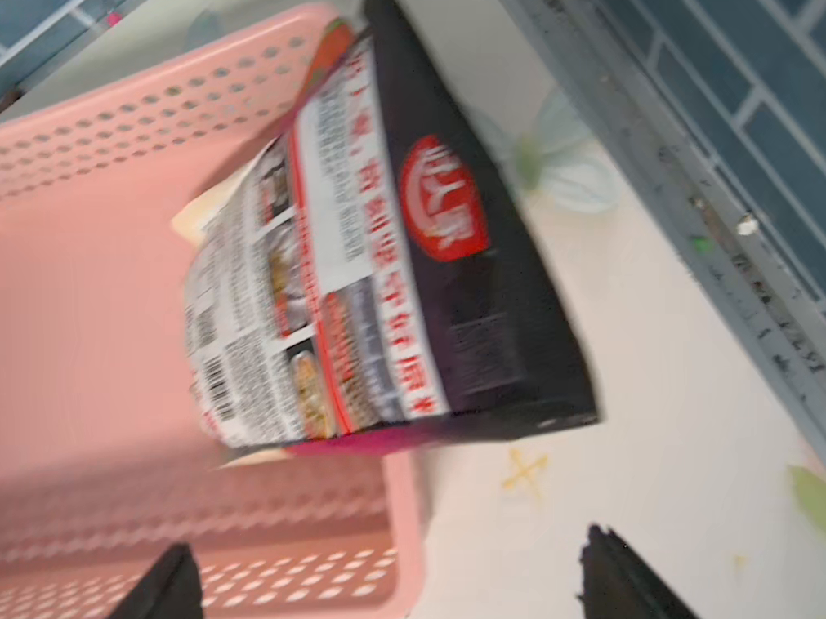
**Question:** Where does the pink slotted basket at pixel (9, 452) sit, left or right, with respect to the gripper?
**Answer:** Left, no doubt.

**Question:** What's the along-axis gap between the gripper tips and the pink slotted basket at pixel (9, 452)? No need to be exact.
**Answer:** 21 cm from the fingertips.

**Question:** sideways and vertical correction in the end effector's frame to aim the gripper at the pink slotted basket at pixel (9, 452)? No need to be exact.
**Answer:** Move the gripper 25 cm to the left and 19 cm down.

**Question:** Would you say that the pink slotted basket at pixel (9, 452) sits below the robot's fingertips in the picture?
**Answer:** No.

